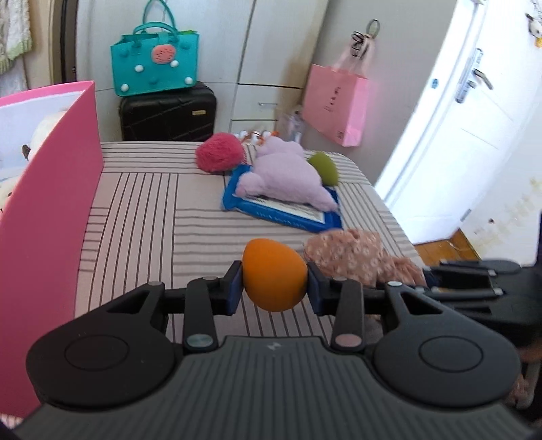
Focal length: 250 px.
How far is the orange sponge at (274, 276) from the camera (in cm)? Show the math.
True size ≈ 4.2 cm
Edge pixels: (274, 240), (274, 311)
Apparent size = 311 - 240 = 71 px
Distance from the camera = focal length × true size / apparent size = 250 × 4.2 / 71 = 14.8 cm
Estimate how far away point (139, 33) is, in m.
0.656
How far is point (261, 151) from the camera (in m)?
0.290
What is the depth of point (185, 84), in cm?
76.7
